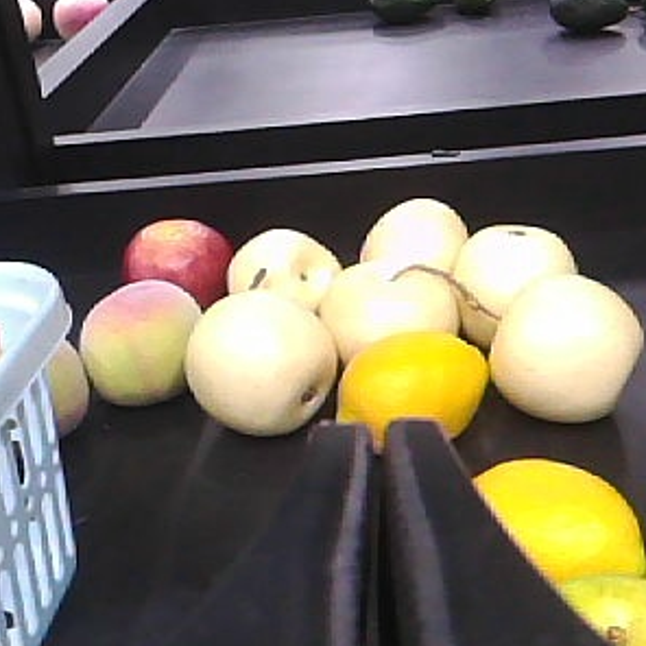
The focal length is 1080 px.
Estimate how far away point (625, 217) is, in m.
0.826
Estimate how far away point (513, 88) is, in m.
1.188
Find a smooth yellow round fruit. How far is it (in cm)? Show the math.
Position in the image: (409, 374)
Edges: (339, 389), (483, 389)
Apparent size = 483 - 339 = 144 px
True size: about 7.9 cm
Distance from the camera = focal length * true size / apparent size = 1080 * 7.9 / 144 = 59.2 cm
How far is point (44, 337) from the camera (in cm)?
44.8
